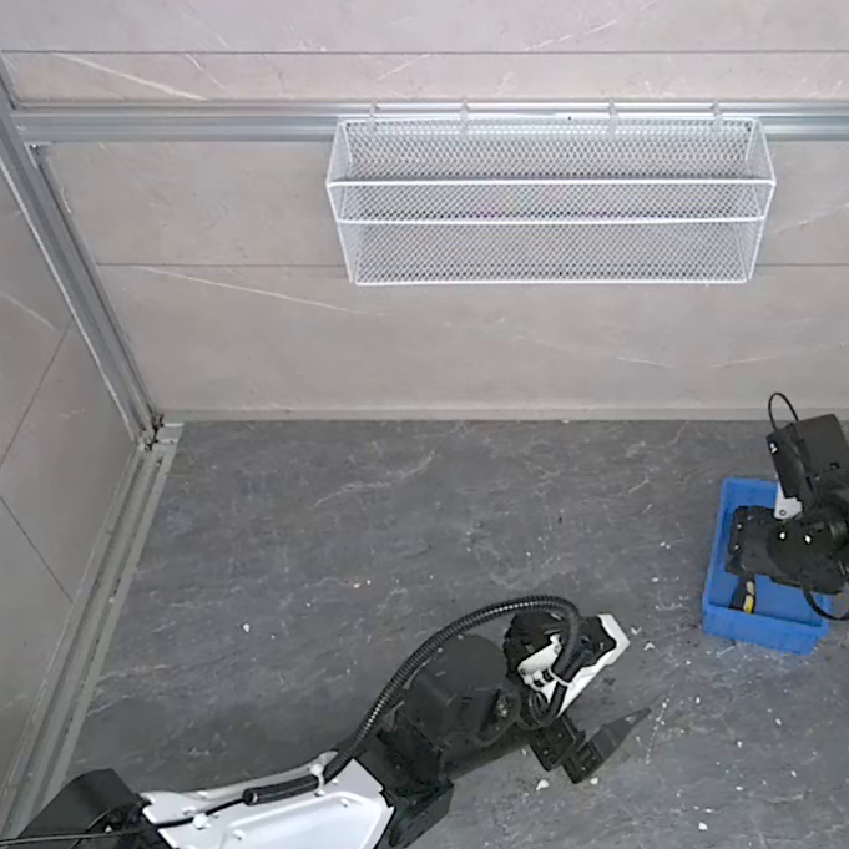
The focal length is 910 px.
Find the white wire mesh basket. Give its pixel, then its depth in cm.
(405, 217), 95.9 cm
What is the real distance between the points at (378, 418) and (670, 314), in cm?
41.6
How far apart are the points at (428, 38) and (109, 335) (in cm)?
55.2
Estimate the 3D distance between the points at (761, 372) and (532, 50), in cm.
51.7
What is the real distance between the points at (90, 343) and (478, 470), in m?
0.506
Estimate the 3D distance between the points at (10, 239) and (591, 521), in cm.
72.4
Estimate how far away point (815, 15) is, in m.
0.869
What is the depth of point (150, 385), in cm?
123.6
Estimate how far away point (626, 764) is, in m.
0.922
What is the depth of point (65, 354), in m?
1.085
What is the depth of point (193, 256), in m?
1.074
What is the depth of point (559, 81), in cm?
92.3
